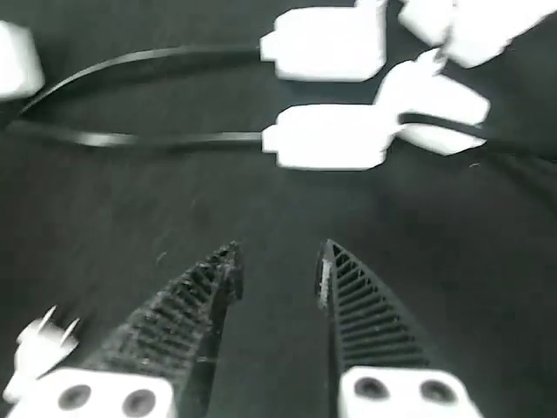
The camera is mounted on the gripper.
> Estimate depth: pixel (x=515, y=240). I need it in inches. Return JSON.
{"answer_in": 8.5}
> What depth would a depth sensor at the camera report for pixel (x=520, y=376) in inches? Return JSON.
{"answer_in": 8.5}
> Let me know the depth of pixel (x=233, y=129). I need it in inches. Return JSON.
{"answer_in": 8.1}
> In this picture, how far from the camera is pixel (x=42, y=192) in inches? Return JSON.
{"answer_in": 7.9}
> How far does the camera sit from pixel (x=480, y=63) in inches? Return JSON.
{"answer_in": 8.4}
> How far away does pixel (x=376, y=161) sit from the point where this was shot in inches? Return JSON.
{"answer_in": 7.8}
